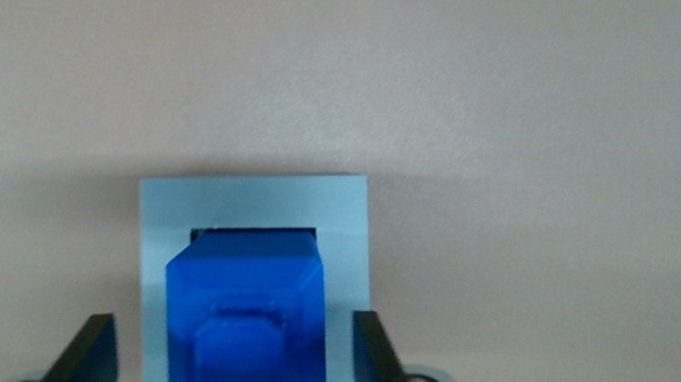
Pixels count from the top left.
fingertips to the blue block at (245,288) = 1.8 centimeters
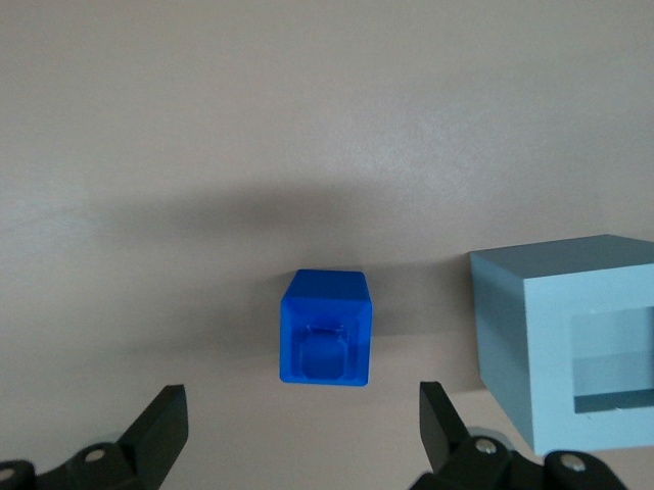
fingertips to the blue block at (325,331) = 3.9 centimeters
